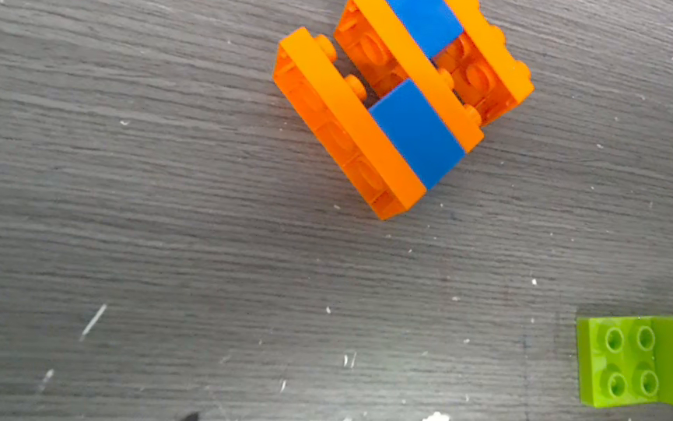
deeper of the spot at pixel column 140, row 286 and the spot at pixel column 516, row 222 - the spot at pixel column 516, row 222
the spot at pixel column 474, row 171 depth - 0.21 m
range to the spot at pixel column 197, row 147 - 0.19 m
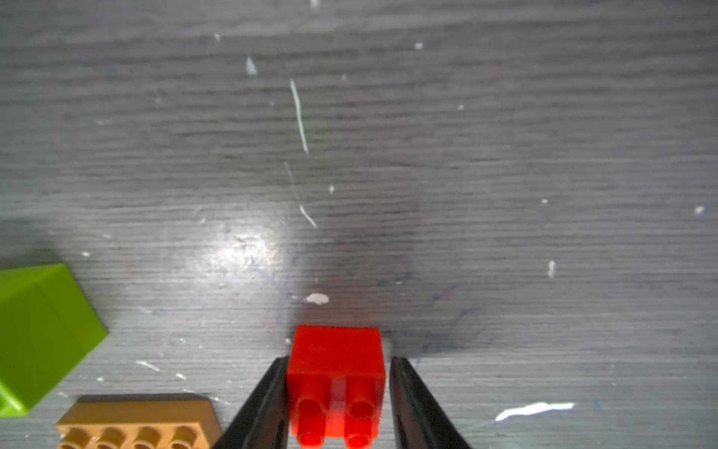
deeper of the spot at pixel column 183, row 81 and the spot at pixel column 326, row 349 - the spot at pixel column 326, row 349
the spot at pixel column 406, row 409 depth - 0.08 m
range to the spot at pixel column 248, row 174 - 0.07 m
